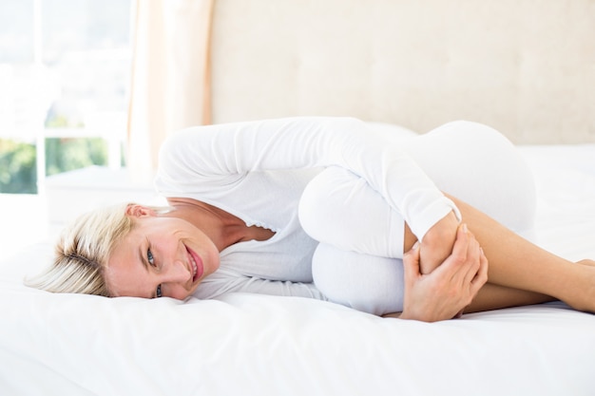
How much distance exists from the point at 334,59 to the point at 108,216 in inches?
70.5

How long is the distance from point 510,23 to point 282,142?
1782 millimetres

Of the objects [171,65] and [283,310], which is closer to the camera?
[283,310]

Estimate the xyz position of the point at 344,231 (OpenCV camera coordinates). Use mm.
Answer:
(82, 58, 1040)

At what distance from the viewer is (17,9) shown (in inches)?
156

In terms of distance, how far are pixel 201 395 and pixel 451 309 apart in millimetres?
436

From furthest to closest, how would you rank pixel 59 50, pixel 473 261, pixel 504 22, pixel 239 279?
pixel 59 50 → pixel 504 22 → pixel 239 279 → pixel 473 261

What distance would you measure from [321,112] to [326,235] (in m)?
1.78

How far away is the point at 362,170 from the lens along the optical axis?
3.48 ft

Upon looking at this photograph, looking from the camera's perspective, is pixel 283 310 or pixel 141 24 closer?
pixel 283 310

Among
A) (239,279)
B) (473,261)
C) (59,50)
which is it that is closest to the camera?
(473,261)

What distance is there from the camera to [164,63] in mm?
2938

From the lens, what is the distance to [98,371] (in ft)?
3.10

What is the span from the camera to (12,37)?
4.00 meters

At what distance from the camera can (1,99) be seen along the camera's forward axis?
13.3 feet

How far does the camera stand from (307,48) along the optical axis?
9.08 ft

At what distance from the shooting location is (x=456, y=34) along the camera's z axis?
262cm

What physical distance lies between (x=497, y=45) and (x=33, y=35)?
2.96 m

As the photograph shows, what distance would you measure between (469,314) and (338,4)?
195 cm

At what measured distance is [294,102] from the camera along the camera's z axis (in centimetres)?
282

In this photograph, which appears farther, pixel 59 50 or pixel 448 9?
pixel 59 50

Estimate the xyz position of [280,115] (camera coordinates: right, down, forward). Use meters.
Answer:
(-0.08, -0.39, 2.85)

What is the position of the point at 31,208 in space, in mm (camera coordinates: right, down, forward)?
(-1687, 66, 3797)
